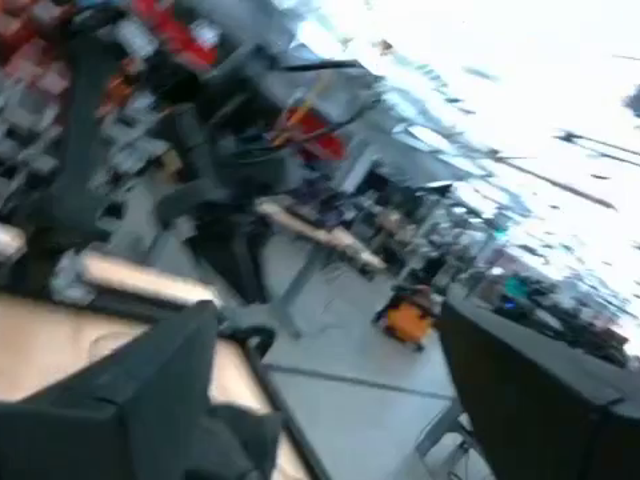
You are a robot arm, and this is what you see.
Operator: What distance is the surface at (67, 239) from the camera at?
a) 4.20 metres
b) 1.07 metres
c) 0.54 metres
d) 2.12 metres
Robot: c)
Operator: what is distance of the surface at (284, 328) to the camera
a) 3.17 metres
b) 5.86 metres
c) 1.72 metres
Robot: a)
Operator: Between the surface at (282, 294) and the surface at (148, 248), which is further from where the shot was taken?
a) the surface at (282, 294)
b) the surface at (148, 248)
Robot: a)
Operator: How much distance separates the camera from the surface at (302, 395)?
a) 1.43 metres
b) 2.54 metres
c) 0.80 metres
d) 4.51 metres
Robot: b)
